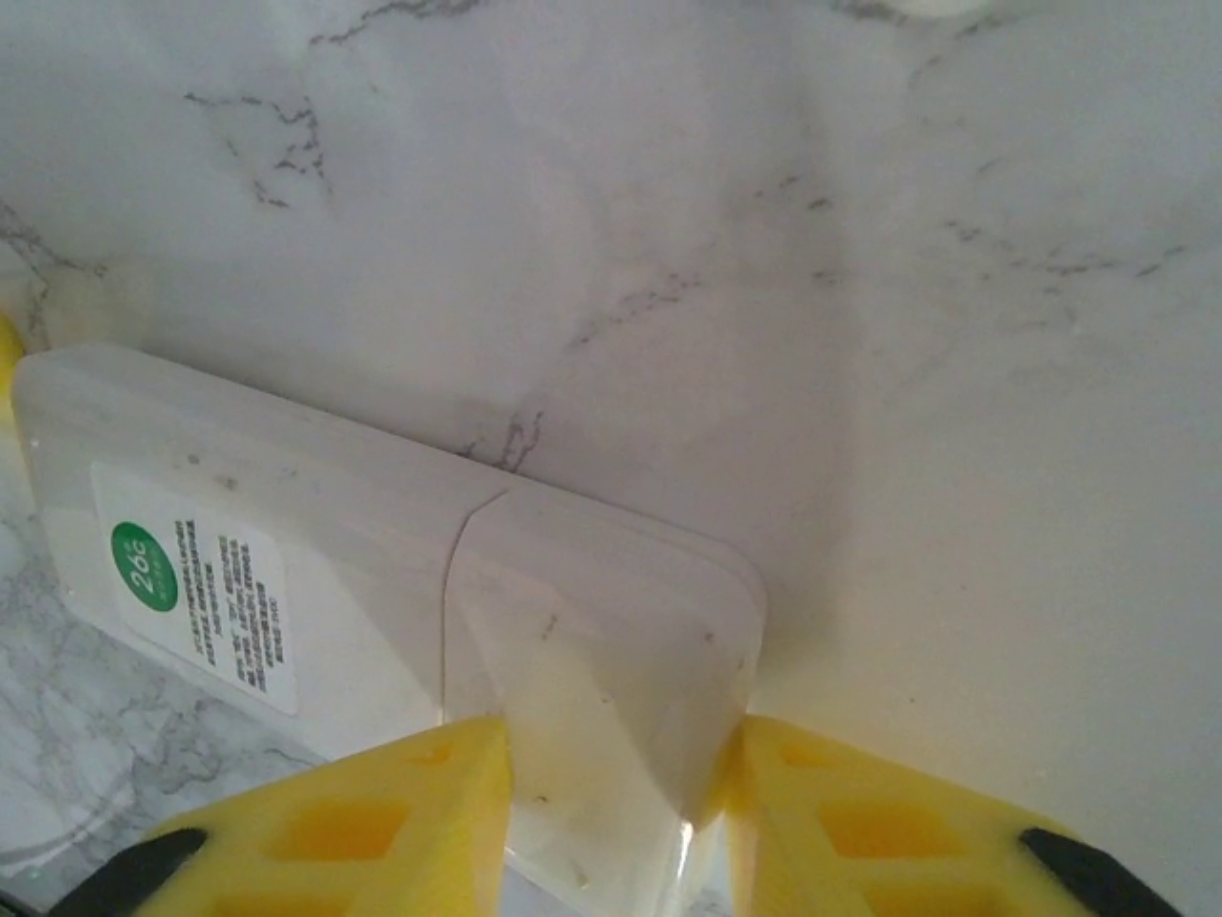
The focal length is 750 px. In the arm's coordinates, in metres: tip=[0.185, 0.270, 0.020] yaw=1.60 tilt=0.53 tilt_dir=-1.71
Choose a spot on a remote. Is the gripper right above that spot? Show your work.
Remote: at (382, 554)
Spot straight below the gripper: (615, 755)
Gap right in the image: about -0.027 m
Gap up in the image: about 0.024 m
Image right, in the arm's axes = (cos(yaw), sin(yaw)) = (cos(1.60), sin(1.60)) = (-0.029, 1.000)
Image up, in the arm's axes = (-sin(yaw), cos(yaw)) = (-1.000, -0.029)
Move = gap right * image right + gap up * image up = -0.027 * (-0.029, 1.000) + 0.024 * (-1.000, -0.029) = (-0.023, -0.028) m
Target = tip + move = (0.185, 0.270) + (-0.023, -0.028) = (0.162, 0.242) m
Distance to move = sqrt((-0.023)^2 + (-0.028)^2) = 0.036 m
Lined up (within 0.02 m)? 0.036 >= 0.02, so no
